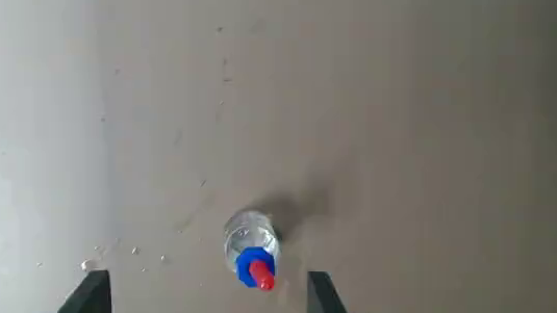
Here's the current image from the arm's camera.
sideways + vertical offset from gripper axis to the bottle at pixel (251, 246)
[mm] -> right by 24 millimetres; down by 67 millimetres
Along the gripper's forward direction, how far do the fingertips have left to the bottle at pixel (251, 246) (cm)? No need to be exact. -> 20 centimetres
